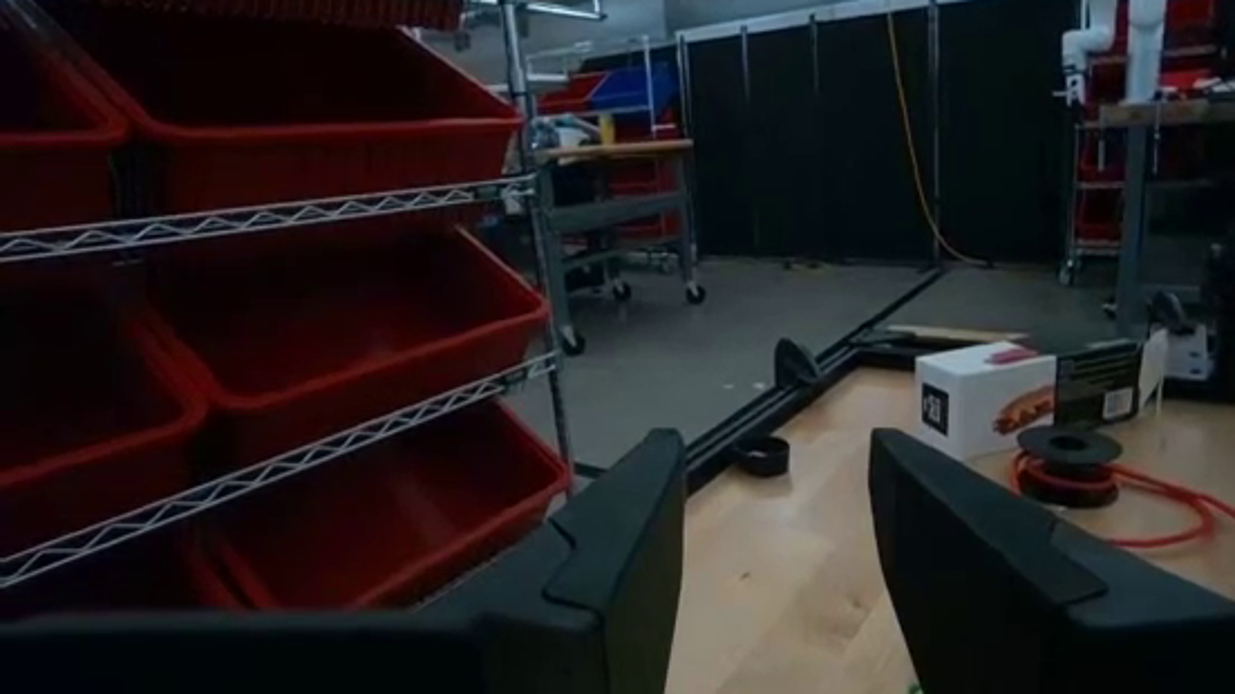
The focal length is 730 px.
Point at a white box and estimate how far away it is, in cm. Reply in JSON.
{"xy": [987, 397], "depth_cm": 55.7}
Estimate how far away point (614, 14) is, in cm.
534.4
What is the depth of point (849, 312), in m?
3.72
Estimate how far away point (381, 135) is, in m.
1.02
